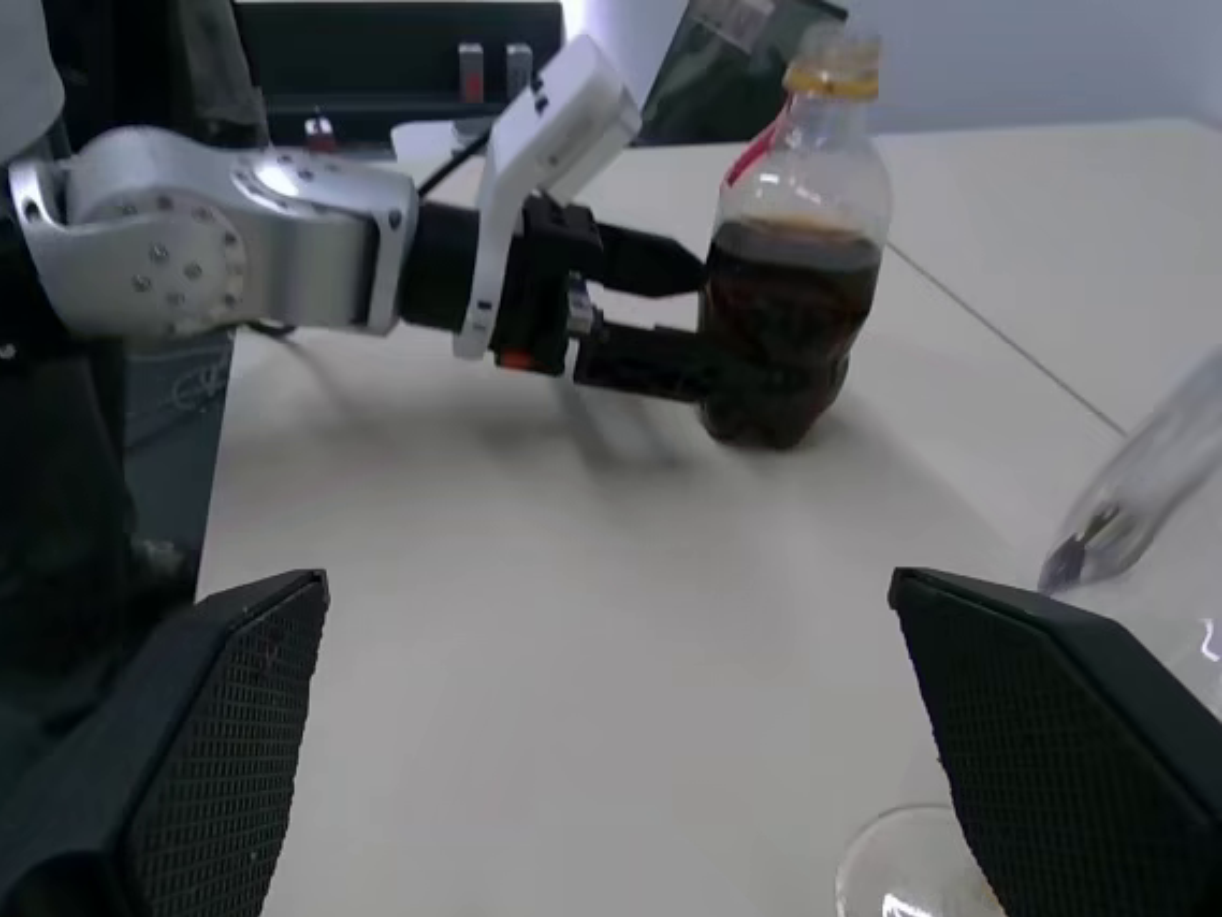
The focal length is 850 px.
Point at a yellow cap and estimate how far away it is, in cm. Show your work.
Location: (838, 63)
Opposite edges: (795, 56), (878, 65)
Apparent span = sqrt((878 - 795)^2 + (65 - 56)^2) = 83 px
Real span: about 3.1 cm
Depth = focal length * real span / apparent span = 850 * 3.1 / 83 = 31.7 cm
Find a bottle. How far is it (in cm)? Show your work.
Location: (804, 213)
Opposite edges: (718, 220), (882, 253)
Apparent span = sqrt((882 - 718)^2 + (253 - 220)^2) = 167 px
Real span: about 6.8 cm
Depth = focal length * real span / apparent span = 850 * 6.8 / 167 = 34.6 cm
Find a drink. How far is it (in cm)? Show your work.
Location: (789, 284)
Opposite edges: (764, 444), (801, 221)
Apparent span = sqrt((801 - 764)^2 + (444 - 221)^2) = 226 px
Real span: about 9.6 cm
Depth = focal length * real span / apparent span = 850 * 9.6 / 226 = 36.1 cm
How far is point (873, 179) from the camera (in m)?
0.338
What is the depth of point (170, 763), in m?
0.062
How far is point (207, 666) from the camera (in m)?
0.071
